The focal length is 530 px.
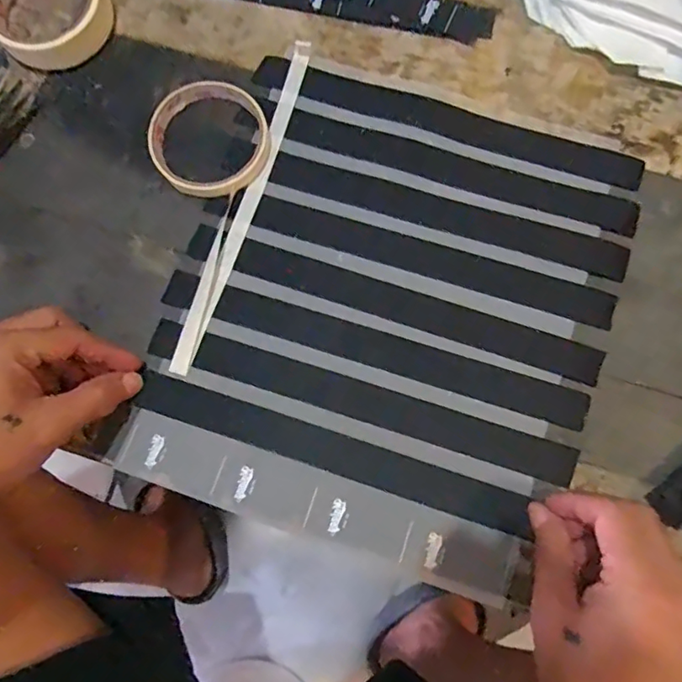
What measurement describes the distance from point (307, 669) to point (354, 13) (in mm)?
727

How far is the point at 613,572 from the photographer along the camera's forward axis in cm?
25.6

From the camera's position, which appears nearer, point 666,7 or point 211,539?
point 666,7

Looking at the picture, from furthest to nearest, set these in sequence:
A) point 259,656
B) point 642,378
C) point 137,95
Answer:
1. point 259,656
2. point 137,95
3. point 642,378

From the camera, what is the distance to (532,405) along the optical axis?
34.6 cm

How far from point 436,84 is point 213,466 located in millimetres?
320

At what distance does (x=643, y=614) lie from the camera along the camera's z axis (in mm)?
244

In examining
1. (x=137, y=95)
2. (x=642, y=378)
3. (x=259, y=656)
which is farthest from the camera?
(x=259, y=656)

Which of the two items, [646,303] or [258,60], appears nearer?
[646,303]

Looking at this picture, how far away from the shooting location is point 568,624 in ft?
0.858

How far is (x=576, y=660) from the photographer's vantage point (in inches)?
9.90

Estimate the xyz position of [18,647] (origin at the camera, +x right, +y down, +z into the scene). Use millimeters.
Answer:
(-218, 208, 365)

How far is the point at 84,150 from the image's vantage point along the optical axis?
0.400 m

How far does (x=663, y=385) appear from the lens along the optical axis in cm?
34.4

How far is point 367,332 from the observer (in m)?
0.366

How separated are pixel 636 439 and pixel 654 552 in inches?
3.77

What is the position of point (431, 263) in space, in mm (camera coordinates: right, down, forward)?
(64, -54, 373)

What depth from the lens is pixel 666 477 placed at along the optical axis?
327mm

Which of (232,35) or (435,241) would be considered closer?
(435,241)

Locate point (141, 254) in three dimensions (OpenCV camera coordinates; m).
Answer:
(-0.140, -0.061, 0.378)

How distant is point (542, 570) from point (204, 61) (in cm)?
42.5

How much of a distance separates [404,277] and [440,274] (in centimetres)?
2.6

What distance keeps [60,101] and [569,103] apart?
1.250 ft
